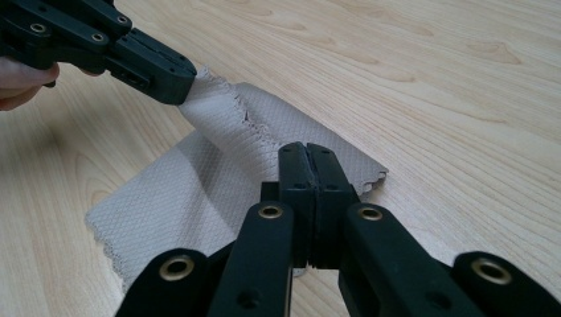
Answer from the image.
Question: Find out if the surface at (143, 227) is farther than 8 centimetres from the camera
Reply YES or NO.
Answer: YES.

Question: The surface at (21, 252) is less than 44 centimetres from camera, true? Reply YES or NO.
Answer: YES.

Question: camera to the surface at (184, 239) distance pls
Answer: 16.5 centimetres.

